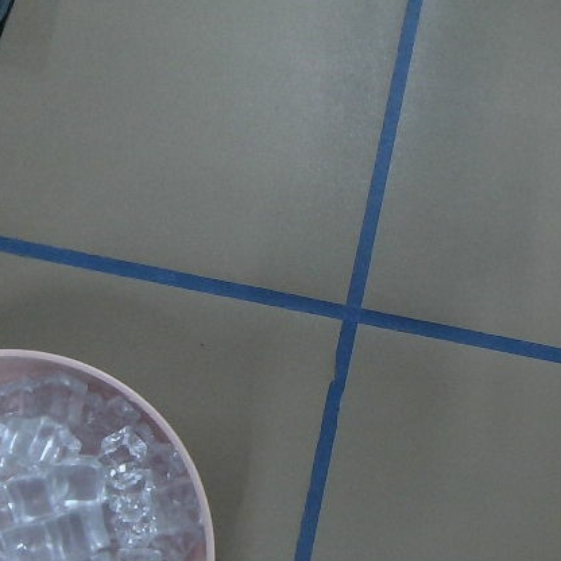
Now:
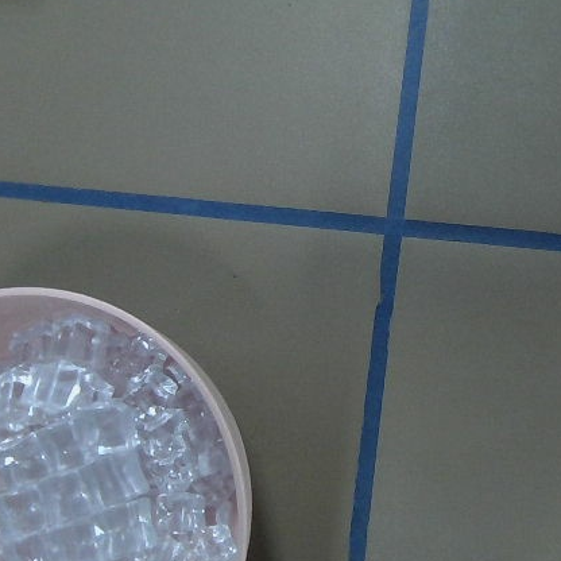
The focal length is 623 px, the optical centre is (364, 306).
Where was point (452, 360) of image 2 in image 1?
[392, 436]
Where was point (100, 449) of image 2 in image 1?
[67, 503]
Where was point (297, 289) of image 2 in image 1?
[259, 361]
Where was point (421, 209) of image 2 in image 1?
[376, 301]
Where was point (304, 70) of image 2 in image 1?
[284, 168]
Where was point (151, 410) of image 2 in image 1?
[121, 469]
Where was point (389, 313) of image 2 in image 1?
[340, 390]
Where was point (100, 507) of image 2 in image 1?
[61, 559]
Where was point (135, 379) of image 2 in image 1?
[110, 439]
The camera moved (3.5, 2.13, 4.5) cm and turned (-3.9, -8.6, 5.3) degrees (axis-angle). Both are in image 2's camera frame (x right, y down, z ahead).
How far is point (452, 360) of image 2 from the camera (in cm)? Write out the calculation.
Match in image 1: (392, 436)
Lens distortion: small
Without the rotation = (392, 436) rotated by (3.9, 8.6, -5.3) degrees = (496, 387)
Disparity in x = 496 − 452 = 44 px
Pixels from centre = 496 − 364 = 132 px
Depth = (focal length × move right − pixels from centre × move ahead) ÷ disparity = (623 × 3.5 − 132 × 4.5) ÷ 44 = (2180.5 − 594) ÷ 44 = 1586.5 ÷ 44 = 36.1 cm
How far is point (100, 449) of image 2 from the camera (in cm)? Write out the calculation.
Match in image 1: (67, 503)
Lens distortion: small
Without the rotation = (67, 503) rotated by (3.9, 8.6, -5.3) degrees = (195, 468)
Disparity in x = 195 − 100 = 95 px
Pixels from centre = 195 − 364 = -169 px
Depth = (focal length × move right − pixels from centre × move ahead) ÷ disparity = (623 × 3.5 − (-169) × 4.5) ÷ 95 = (2180.5 − (-760.5)) ÷ 95 = 2941 ÷ 95 = 31.0 cm
